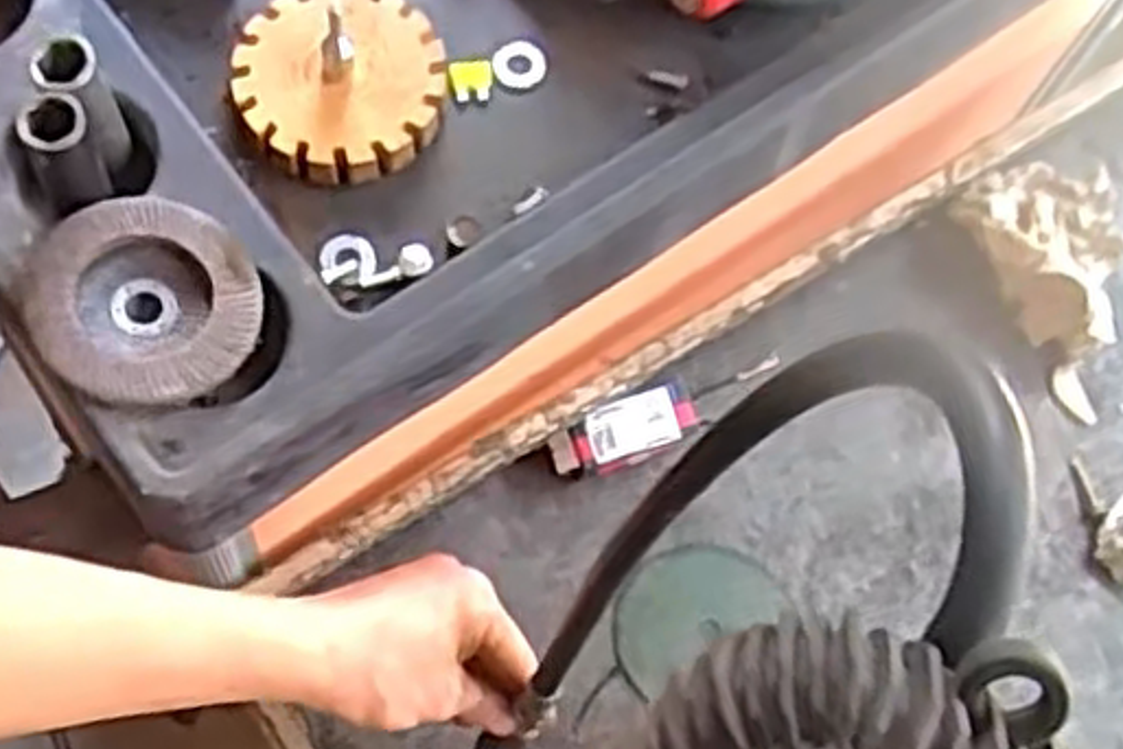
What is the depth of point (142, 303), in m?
0.545
